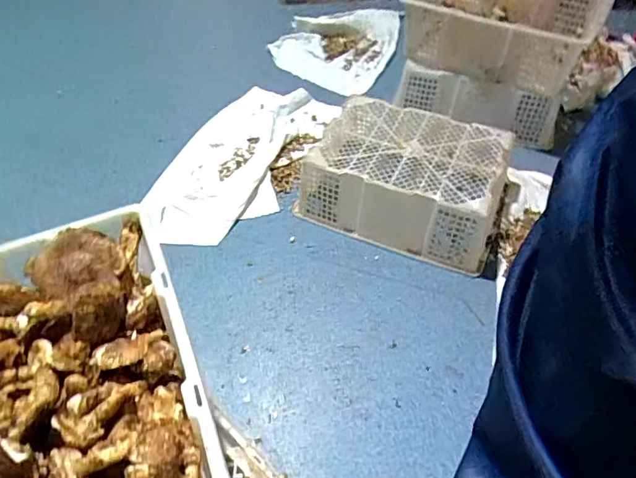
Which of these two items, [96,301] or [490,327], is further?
[490,327]

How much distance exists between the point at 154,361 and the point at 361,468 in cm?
42.7

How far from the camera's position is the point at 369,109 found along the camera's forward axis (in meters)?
1.218

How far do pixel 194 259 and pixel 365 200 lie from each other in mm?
421

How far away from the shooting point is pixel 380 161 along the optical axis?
3.587ft

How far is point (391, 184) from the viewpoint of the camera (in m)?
1.031

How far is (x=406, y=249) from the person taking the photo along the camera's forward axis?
1.116 meters

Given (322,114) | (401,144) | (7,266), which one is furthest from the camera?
(322,114)

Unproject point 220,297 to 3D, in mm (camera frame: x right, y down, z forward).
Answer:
(-216, 129, 1049)

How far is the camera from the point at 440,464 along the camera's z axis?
0.803 m

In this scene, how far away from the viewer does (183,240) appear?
1330 millimetres

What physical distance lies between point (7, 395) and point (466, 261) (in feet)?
2.886

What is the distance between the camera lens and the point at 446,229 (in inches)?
40.77

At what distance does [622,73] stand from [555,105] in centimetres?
48.7

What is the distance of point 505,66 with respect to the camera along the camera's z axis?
1.194 metres

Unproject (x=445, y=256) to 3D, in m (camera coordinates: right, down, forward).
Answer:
(0.288, 0.040, 1.071)

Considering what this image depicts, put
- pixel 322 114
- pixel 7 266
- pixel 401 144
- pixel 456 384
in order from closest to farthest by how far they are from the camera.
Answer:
pixel 7 266 < pixel 456 384 < pixel 401 144 < pixel 322 114

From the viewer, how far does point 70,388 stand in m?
0.537

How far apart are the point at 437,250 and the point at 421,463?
45.3cm

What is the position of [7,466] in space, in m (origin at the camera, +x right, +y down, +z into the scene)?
(-0.317, 0.232, 0.483)

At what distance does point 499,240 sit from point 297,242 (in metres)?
0.478

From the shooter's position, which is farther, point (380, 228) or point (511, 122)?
point (511, 122)
